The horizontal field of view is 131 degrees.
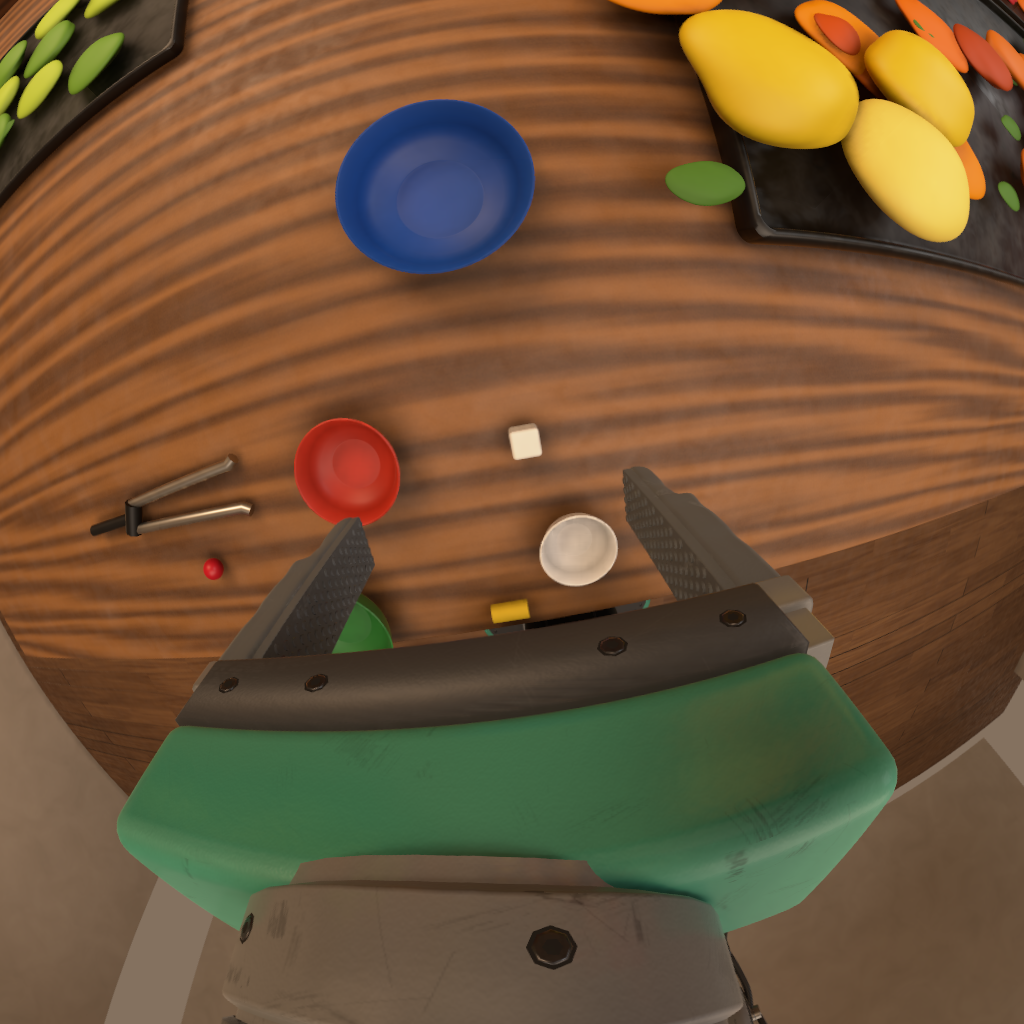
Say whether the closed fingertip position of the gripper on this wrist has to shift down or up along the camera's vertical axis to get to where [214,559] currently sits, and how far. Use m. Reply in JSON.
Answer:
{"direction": "down", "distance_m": 0.059}

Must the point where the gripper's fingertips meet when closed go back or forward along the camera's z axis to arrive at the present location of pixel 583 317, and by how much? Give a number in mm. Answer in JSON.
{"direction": "forward", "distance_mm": 238}

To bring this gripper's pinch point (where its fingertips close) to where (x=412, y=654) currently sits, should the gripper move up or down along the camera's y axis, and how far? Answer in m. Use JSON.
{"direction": "down", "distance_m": 0.022}

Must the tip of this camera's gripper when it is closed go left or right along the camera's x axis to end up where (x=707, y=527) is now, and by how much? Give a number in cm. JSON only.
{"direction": "right", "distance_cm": 6.3}

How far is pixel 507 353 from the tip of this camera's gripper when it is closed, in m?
0.30

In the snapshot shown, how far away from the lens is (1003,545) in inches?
59.73

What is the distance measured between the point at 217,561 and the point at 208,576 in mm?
24

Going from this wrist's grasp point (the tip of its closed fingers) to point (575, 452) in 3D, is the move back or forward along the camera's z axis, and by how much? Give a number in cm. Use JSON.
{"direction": "forward", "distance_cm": 29.2}

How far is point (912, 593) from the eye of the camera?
1.56m

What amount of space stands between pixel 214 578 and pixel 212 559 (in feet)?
0.08

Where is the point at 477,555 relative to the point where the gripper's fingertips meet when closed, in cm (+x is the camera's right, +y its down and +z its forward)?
(-3.2, 4.8, 33.5)

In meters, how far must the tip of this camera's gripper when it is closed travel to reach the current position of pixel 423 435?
0.30

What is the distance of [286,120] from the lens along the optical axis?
1.041ft

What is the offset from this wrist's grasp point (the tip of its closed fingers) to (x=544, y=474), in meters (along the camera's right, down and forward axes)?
(0.043, -0.044, 0.300)

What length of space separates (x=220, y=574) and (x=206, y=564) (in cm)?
2.3

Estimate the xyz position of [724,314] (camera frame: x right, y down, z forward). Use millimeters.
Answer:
(233, -217, 422)

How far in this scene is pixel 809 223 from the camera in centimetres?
36.2

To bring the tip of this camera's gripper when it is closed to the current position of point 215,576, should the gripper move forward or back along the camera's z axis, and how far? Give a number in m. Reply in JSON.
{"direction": "forward", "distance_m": 0.308}

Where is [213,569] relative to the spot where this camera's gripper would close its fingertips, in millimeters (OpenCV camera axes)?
(-379, 72, 304)

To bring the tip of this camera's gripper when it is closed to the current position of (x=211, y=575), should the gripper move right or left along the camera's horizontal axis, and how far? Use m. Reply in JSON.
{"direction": "left", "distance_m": 0.383}
